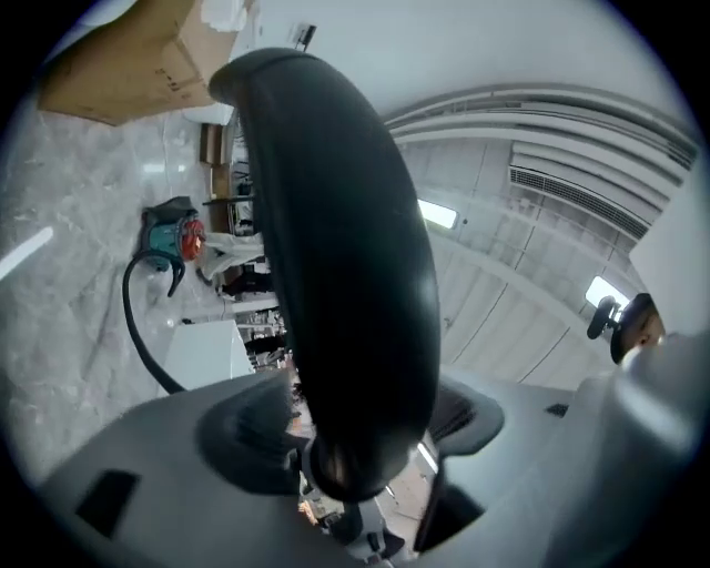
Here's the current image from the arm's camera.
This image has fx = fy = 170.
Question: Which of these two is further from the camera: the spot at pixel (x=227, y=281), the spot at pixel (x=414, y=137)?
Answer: My answer is the spot at pixel (x=227, y=281).

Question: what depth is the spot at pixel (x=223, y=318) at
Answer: About 2.41 metres from the camera.

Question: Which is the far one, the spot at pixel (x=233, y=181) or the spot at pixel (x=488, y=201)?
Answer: The spot at pixel (x=233, y=181) is further.

